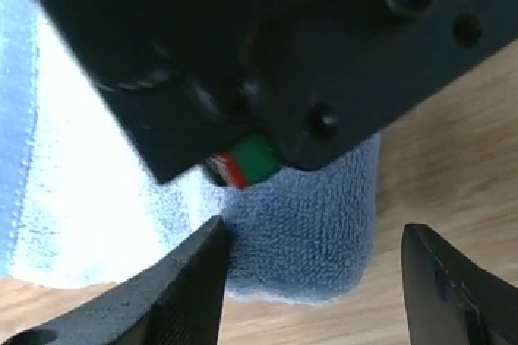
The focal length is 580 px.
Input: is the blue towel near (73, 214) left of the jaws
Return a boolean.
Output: True
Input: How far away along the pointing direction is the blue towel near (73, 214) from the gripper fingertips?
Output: 29 millimeters
